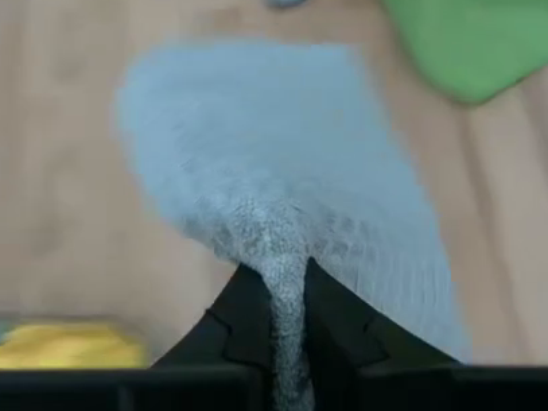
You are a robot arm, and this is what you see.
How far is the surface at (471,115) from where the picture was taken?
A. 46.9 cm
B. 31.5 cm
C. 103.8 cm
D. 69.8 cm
B
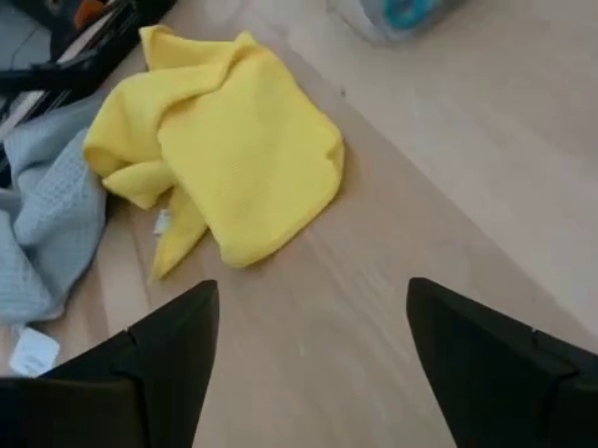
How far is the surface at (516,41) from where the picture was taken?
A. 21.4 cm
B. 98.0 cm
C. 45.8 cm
A
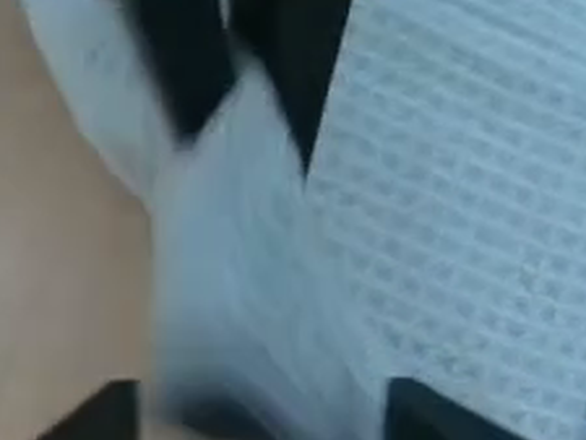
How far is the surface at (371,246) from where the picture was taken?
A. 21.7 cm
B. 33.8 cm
A
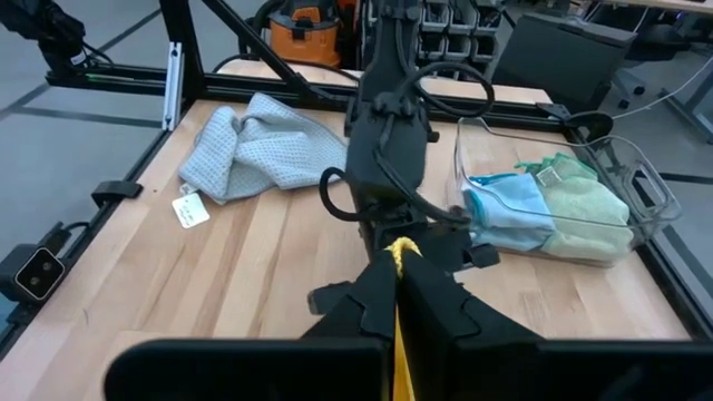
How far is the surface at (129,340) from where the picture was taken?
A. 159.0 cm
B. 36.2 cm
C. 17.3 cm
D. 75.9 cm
B
